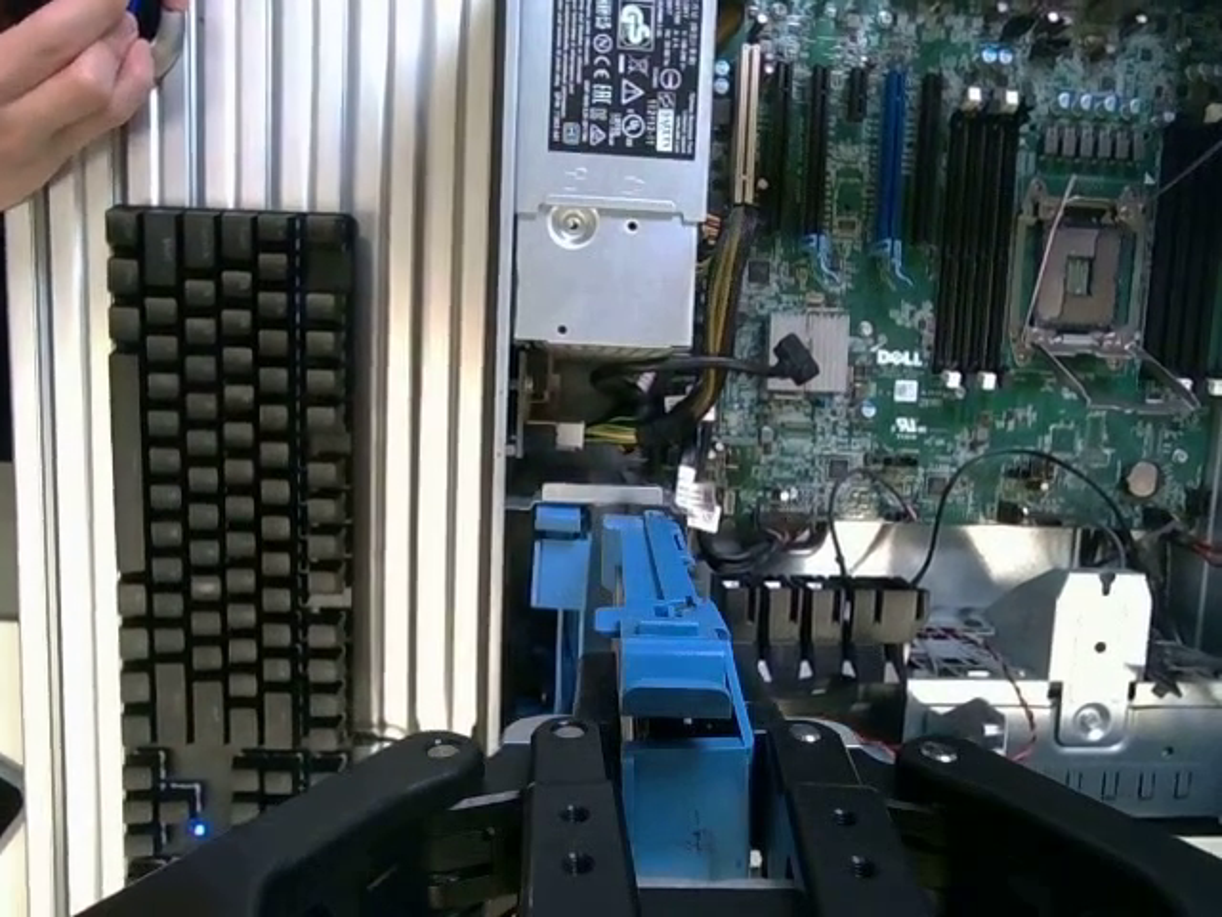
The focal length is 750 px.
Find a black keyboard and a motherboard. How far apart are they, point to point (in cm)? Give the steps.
Black keyboard: at (231, 314), depth ≈ 38.2 cm
Motherboard: at (986, 249), depth ≈ 41.6 cm
Difference across the image ≈ 40.5 cm
Depth difference = 41.6 − 38.2 = 3.4 cm
Straight-line distance = √(difference across the image² + depth difference²) = √(40.5² + 3.4²) = 40.6 cm
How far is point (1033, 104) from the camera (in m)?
0.393
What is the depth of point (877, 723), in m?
0.355
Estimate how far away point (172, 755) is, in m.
0.414
